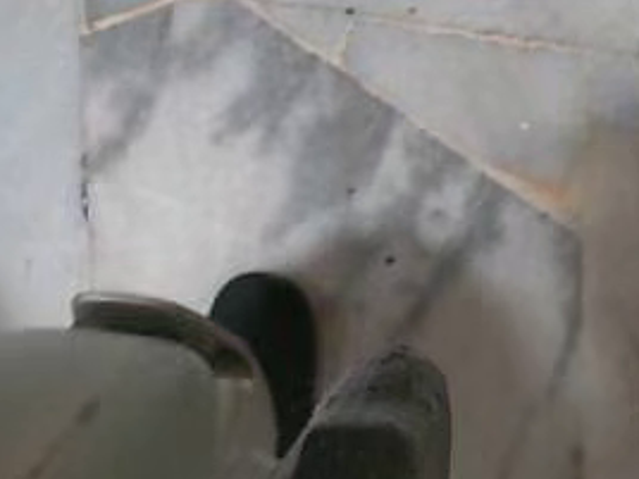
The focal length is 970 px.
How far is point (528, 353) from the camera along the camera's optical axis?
64.2 centimetres

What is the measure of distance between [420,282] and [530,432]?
0.13 m

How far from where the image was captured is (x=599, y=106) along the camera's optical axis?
632mm

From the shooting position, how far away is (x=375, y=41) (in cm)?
64.5

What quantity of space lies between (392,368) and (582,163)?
0.57 m

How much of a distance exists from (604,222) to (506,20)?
0.15 meters

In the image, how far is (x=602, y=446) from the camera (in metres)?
0.64

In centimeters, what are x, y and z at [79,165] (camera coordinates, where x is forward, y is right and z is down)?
(66.6, -15.2, -4.6)

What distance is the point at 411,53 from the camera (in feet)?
2.11

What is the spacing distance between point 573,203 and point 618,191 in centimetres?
3.1

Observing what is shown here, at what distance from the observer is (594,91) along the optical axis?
2.075 feet

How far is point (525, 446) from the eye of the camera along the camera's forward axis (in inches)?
25.31

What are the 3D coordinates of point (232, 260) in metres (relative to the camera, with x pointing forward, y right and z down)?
(0.659, -0.056, 0.015)

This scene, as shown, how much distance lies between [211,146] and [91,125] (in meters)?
0.08

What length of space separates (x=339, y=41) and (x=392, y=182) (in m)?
0.10

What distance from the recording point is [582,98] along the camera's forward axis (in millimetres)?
633

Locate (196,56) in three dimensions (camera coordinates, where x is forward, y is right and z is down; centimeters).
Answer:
(65.7, -7.6, -11.7)

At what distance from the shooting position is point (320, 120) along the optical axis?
0.65 meters
